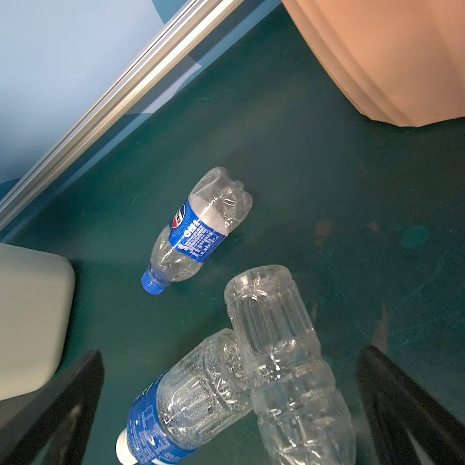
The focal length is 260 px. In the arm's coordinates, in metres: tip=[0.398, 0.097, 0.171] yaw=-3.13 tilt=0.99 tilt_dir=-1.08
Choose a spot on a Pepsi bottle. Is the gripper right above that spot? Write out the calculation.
Pepsi bottle: pixel (193, 229)
Going straight down, the gripper lands at: (329, 337)
Offset right in the image ≈ -0.104 m
Offset up in the image ≈ 0.093 m
Image right, in the arm's axes = (cos(yaw), sin(yaw)) = (cos(-3.13), sin(-3.13)) = (-1.000, -0.012)
Image up, in the arm's axes = (-sin(yaw), cos(yaw)) = (0.012, -1.000)
Move = offset right · image right + offset up · image up = -0.104 · (-1.000, -0.012) + 0.093 · (0.012, -1.000) = (0.105, -0.092) m
Target = tip + move = (0.398, 0.097) + (0.105, -0.092) = (0.503, 0.005) m
Length of the move = √(0.105² + (-0.092)²) = 0.140 m
Lined up (within 0.02 m)? 0.140 ≥ 0.02, so no
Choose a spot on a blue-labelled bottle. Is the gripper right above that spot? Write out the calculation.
Blue-labelled bottle: pixel (186, 405)
Going straight down, the gripper lands at: (329, 337)
Offset right in the image ≈ -0.104 m
Offset up in the image ≈ -0.047 m
Image right, in the arm's axes = (cos(yaw), sin(yaw)) = (cos(-3.13), sin(-3.13)) = (-1.000, -0.012)
Image up, in the arm's axes = (-sin(yaw), cos(yaw)) = (0.012, -1.000)
Move = offset right · image right + offset up · image up = -0.104 · (-1.000, -0.012) + (-0.047) · (0.012, -1.000) = (0.103, 0.048) m
Target = tip + move = (0.398, 0.097) + (0.103, 0.048) = (0.501, 0.145) m
Length of the move = √(0.103² + 0.048²) = 0.114 m
Lined up (within 0.02 m)? 0.114 ≥ 0.02, so no
